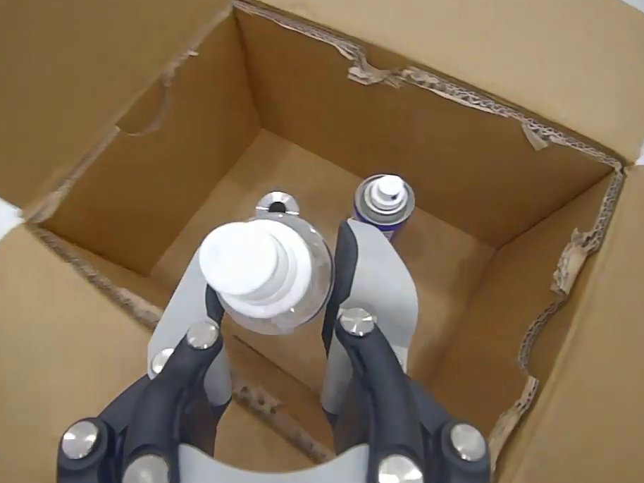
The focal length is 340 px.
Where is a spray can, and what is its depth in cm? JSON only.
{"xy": [387, 201], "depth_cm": 25.1}
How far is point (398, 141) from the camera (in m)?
0.291
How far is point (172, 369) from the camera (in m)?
0.077
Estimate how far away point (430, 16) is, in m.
0.240
